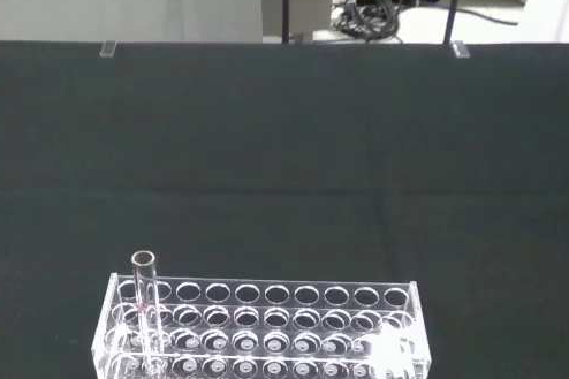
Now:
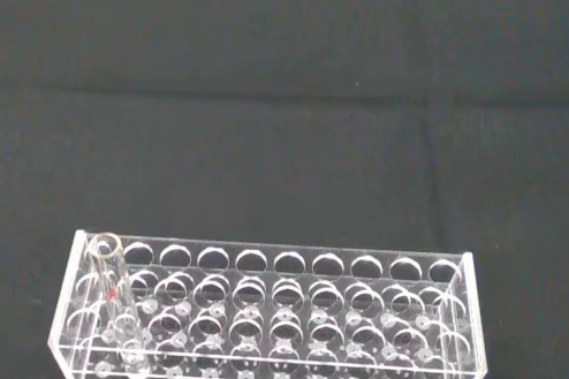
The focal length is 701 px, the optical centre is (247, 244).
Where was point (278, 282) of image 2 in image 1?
[268, 310]
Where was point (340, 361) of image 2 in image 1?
[319, 366]
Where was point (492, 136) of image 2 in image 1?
[435, 214]
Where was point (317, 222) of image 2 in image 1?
[298, 279]
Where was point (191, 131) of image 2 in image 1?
[195, 216]
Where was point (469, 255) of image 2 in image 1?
[414, 283]
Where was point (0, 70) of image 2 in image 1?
[39, 177]
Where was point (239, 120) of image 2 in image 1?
[232, 207]
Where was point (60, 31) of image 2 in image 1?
[87, 148]
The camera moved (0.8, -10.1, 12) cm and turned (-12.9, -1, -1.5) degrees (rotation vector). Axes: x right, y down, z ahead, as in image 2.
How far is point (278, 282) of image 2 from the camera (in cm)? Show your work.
In image 1: (268, 310)
Lens distortion: small
Without the rotation = (268, 310) rotated by (12.9, 1, 1.5) degrees = (281, 152)
Shift in y = 152 - 282 = -130 px
Pixels from centre = 152 - 244 = -92 px
Depth = (focal length * move down - pixels from centre * move ahead) / shift = (701 * (-10.1) - (-92) * 12) / (-130) = (-7080.1 - (-1104)) / (-130) = -5976.1 / (-130) = 46.0 cm
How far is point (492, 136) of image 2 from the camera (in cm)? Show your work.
In image 1: (435, 214)
Lens distortion: small
Without the rotation = (435, 214) rotated by (12.9, 1, 1.5) degrees = (458, 56)
Shift in y = 56 - 136 = -80 px
Pixels from centre = 56 - 244 = -188 px
Depth = (focal length * move down - pixels from centre * move ahead) / shift = (701 * (-10.1) - (-188) * 12) / (-80) = (-7080.1 - (-2256)) / (-80) = -4824.1 / (-80) = 60.3 cm
